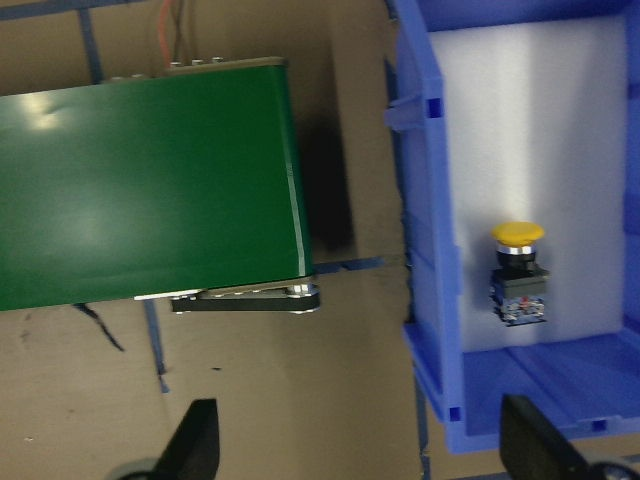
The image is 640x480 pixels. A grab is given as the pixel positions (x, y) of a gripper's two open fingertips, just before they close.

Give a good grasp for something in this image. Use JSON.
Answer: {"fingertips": [[478, 273], [549, 265]]}

